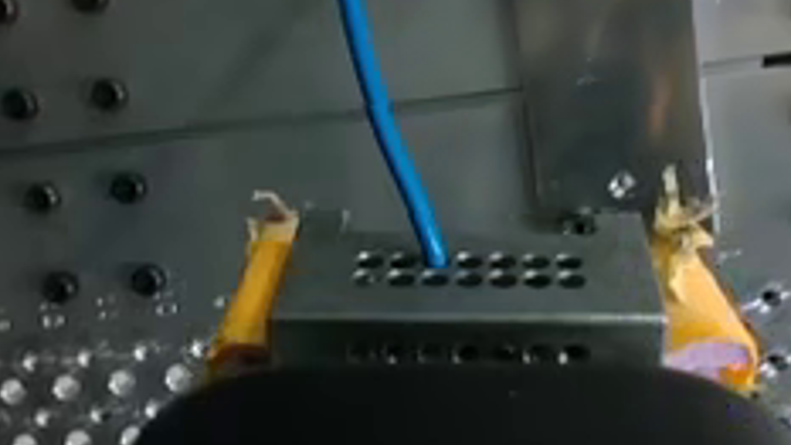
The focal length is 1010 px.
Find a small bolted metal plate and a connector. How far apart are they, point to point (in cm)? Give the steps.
Small bolted metal plate: at (605, 59), depth ≈ 29.5 cm
Connector: at (463, 280), depth ≈ 11.8 cm
Gap in the image plane ≈ 6.5 cm
Depth gap = 29.5 - 11.8 = 17.7 cm
Straight-line distance = sqrt(gap in the image plane^2 + depth gap^2) = sqrt(6.5^2 + 17.7^2) = 18.9 cm
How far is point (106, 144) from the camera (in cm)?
32.9
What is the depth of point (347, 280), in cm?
11.7
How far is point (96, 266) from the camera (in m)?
0.336
